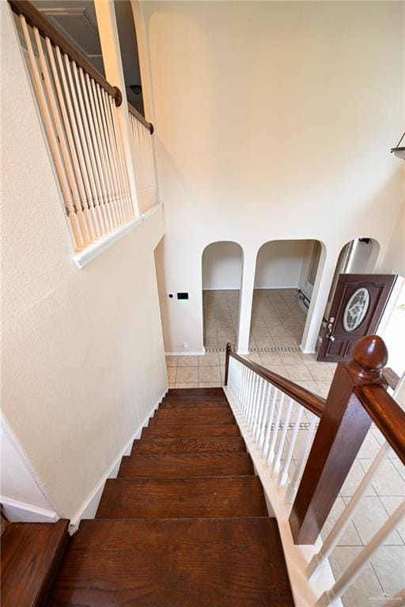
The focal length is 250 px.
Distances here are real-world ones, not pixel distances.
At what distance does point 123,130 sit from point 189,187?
1771mm

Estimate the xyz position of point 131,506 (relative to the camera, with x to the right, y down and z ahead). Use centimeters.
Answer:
(-41, 118, 146)

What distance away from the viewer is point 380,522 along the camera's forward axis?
2.37m

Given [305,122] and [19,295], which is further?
[305,122]

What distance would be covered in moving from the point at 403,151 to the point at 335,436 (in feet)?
10.3

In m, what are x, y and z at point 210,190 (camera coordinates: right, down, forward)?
(0.12, -1.66, 3.69)

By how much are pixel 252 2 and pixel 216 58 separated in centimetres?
62

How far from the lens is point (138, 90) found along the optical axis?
4.26 meters

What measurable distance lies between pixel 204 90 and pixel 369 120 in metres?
2.21

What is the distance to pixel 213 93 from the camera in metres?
3.16

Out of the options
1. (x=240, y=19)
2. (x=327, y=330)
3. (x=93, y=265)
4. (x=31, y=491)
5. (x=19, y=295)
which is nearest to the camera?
(x=19, y=295)

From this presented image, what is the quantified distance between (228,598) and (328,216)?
13.9 ft

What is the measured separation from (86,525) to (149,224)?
2.54 m

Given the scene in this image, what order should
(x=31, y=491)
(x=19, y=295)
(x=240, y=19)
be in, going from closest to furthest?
(x=19, y=295) < (x=31, y=491) < (x=240, y=19)

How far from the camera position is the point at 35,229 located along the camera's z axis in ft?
3.17

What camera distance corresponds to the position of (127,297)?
80.7 inches

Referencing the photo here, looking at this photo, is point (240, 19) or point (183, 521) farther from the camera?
point (240, 19)

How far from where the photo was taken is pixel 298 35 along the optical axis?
2.94m

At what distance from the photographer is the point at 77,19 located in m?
2.93

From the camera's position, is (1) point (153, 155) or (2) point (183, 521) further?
(1) point (153, 155)

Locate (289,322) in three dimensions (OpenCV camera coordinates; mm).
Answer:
(2056, 437, 5930)

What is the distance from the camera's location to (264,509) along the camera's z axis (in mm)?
1379

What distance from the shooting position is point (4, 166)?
0.83m
